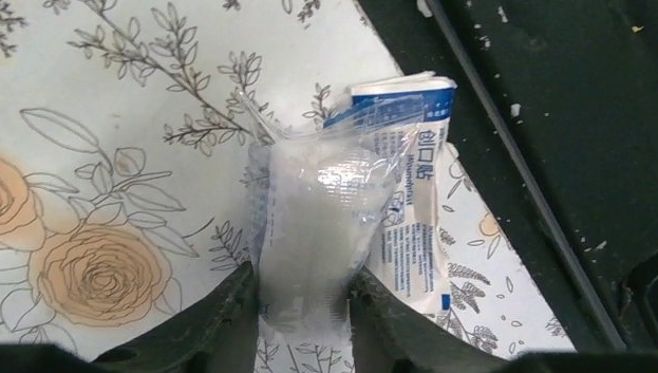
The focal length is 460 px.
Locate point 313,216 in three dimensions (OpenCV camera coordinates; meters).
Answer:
(-0.004, 0.008, 0.124)

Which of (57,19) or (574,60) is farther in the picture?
(574,60)

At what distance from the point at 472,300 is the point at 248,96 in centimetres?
12.3

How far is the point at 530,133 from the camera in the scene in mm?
160

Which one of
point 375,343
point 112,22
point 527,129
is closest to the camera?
point 375,343

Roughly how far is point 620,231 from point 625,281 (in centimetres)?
3.0

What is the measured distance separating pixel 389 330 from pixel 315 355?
0.322 ft

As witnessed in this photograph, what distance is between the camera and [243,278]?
0.12 m

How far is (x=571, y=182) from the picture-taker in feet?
0.57

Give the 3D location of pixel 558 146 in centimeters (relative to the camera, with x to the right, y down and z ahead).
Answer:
(8.1, -1.4, 16.5)

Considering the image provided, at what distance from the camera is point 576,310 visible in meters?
0.21

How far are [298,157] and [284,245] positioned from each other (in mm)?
26

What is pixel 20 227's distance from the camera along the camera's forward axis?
0.421 ft

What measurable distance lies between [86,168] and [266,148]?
0.05m

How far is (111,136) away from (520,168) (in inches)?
5.38

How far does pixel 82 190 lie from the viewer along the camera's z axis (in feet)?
0.42

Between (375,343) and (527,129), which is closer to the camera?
(375,343)

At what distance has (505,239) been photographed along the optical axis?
17.8cm

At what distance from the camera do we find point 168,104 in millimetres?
127

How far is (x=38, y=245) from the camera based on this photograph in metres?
0.13

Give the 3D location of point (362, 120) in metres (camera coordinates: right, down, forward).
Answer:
(0.010, -0.019, 0.134)

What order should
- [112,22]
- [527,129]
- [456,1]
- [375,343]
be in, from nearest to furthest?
[375,343] < [112,22] < [456,1] < [527,129]

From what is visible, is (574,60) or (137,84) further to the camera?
(574,60)
